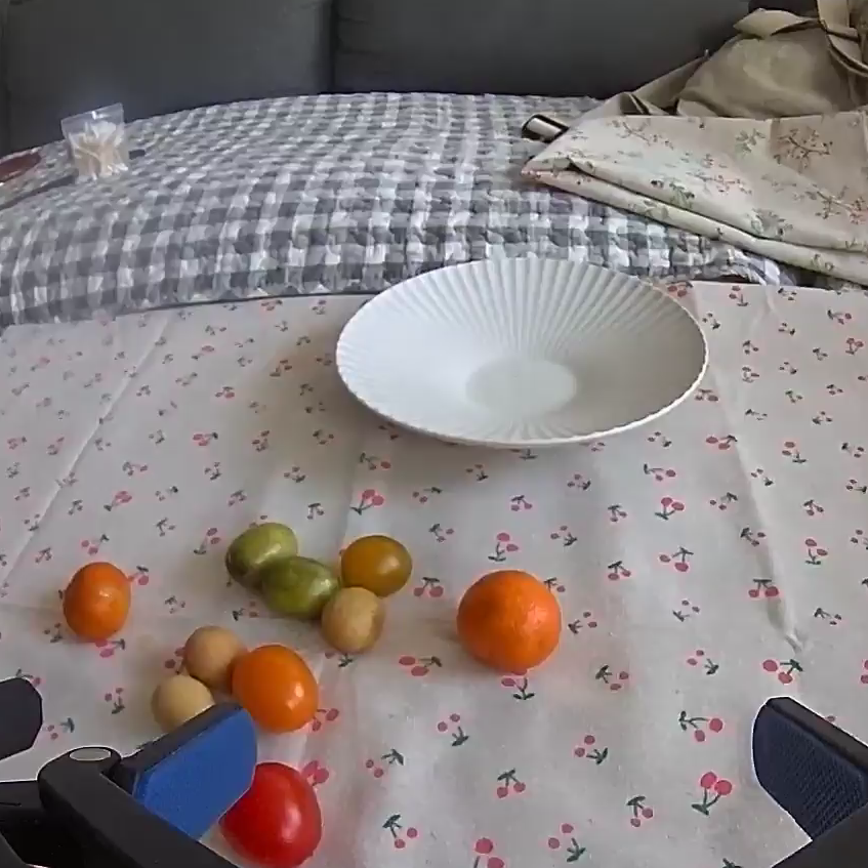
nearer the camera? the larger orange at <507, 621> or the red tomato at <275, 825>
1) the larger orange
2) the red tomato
2) the red tomato
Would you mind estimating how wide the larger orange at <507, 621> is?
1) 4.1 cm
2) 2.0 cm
1) 4.1 cm
